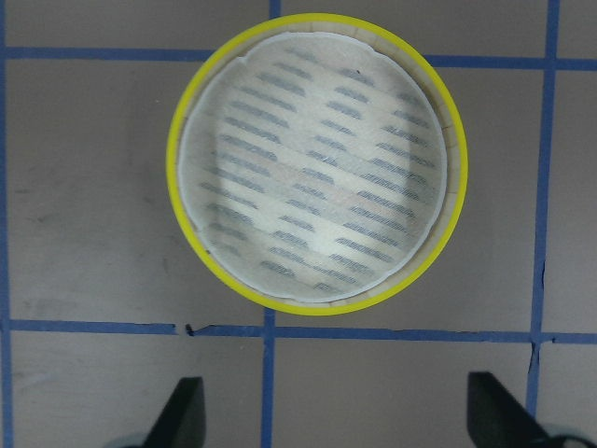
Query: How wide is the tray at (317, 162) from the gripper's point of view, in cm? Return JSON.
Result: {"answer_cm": 22.7}
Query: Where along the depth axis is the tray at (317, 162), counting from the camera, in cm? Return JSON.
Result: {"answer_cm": 34.9}
